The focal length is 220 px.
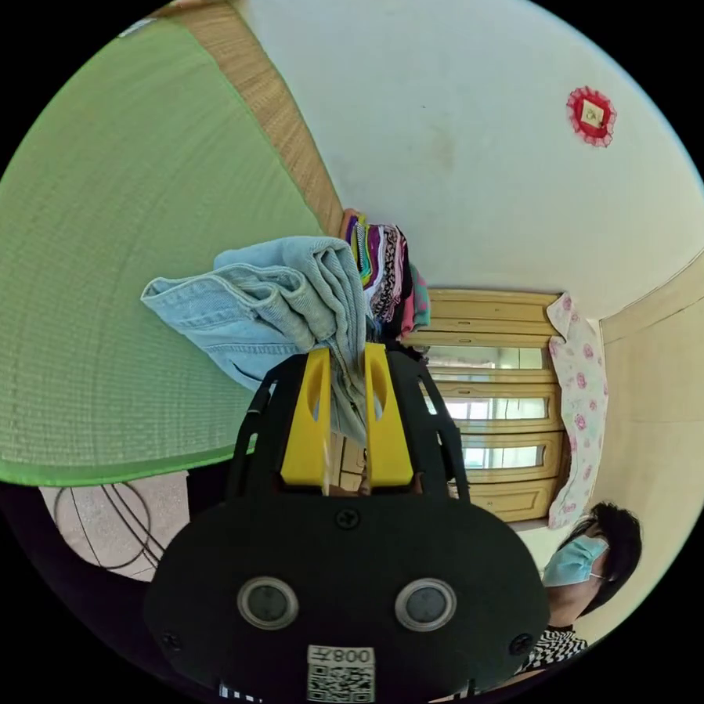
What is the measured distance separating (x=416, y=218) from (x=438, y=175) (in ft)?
1.095

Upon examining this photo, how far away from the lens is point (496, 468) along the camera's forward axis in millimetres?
1576

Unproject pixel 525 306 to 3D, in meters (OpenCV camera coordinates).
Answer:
(1.640, -0.432, 1.690)

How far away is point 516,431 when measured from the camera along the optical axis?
1.597 m

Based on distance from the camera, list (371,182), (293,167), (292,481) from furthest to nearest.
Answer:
1. (371,182)
2. (293,167)
3. (292,481)

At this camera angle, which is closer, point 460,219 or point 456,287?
point 460,219

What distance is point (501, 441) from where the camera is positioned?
1.624 metres

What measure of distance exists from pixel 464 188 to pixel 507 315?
4.153 ft

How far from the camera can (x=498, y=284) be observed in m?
1.713

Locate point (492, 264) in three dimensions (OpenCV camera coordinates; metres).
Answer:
(1.127, -0.700, 1.476)

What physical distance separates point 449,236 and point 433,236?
4.29 inches

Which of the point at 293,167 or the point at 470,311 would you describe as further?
the point at 470,311

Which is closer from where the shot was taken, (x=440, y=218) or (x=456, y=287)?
(x=440, y=218)

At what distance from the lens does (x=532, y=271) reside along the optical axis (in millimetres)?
1429

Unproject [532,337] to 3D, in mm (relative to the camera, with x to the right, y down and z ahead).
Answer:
(1683, -135, 1657)

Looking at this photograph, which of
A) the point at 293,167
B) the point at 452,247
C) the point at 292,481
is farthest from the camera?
the point at 452,247

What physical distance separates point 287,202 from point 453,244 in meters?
1.233

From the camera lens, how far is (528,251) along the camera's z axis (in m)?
1.242

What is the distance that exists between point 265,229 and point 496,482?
93.90 inches

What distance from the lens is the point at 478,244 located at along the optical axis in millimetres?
1315

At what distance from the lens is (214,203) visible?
345mm

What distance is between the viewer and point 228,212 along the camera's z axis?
38.4 centimetres

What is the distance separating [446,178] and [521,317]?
146.5 cm
